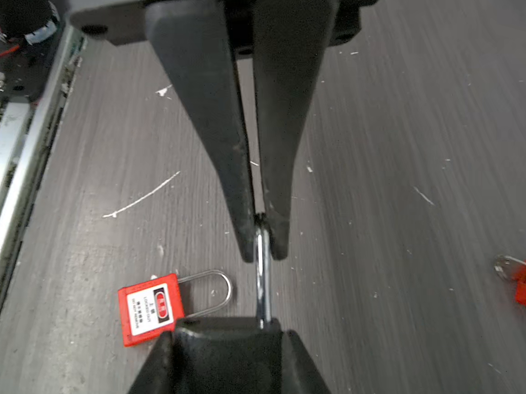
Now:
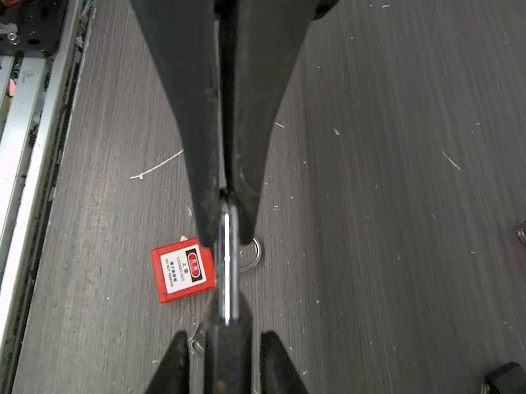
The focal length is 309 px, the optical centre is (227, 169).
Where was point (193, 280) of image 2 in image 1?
[159, 321]
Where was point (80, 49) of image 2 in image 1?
[65, 95]
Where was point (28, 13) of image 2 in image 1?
[16, 62]
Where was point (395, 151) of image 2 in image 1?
[368, 187]
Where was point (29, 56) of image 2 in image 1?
[13, 101]
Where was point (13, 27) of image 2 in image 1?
[0, 75]
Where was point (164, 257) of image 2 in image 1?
[131, 297]
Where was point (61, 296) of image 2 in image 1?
[23, 341]
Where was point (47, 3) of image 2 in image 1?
[35, 53]
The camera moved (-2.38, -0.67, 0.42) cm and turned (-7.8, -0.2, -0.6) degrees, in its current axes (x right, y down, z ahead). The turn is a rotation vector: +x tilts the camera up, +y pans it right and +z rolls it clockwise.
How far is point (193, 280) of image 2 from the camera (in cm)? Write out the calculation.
Match in image 1: (159, 321)
Lens distortion: small, but non-square pixels can throw off triangulation
Depth by eye ~ 23.6 cm
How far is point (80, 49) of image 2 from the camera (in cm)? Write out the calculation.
Match in image 1: (65, 95)
Lens distortion: small, but non-square pixels can throw off triangulation
Depth by eye ~ 31.9 cm
